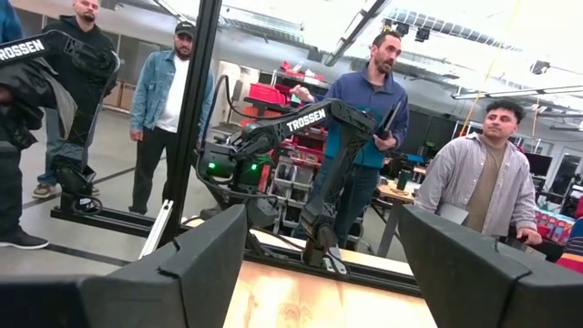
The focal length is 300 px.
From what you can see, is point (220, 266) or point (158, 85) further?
point (158, 85)

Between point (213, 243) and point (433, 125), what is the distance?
17.104 feet

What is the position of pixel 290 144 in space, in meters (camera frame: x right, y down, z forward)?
(-0.023, -0.184, 2.598)

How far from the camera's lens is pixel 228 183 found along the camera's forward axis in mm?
605

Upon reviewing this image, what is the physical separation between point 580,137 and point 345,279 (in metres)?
5.599

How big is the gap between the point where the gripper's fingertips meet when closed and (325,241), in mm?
618

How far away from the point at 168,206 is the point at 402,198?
6.772 feet

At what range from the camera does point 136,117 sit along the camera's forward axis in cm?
202.5

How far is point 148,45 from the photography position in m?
4.565

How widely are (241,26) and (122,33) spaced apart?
1.850 metres

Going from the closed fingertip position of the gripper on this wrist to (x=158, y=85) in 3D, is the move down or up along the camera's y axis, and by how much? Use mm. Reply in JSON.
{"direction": "up", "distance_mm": 566}

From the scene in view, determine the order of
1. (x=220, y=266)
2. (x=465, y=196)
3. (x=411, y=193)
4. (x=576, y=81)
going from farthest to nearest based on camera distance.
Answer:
(x=576, y=81)
(x=411, y=193)
(x=465, y=196)
(x=220, y=266)

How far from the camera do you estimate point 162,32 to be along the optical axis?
4.547 meters

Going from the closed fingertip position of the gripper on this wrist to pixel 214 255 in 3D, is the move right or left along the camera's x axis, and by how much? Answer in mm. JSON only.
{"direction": "left", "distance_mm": 30}

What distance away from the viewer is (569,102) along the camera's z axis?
14.462 ft

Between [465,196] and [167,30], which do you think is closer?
[465,196]

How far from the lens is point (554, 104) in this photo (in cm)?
447.4

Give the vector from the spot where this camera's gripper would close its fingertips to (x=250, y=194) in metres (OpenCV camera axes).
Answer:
(-0.098, 0.041, 0.490)

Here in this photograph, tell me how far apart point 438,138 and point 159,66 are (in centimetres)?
426.7

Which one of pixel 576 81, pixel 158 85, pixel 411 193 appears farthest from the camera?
pixel 576 81

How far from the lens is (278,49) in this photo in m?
4.864

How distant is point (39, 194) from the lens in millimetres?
2524

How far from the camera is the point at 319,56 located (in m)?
4.922

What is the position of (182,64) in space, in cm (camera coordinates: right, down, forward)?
(-75.7, -69.4, 200.4)

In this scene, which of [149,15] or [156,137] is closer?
[156,137]

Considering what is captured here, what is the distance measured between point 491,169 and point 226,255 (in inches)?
78.70

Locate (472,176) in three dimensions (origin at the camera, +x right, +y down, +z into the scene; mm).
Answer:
(1041, 64, 1687)
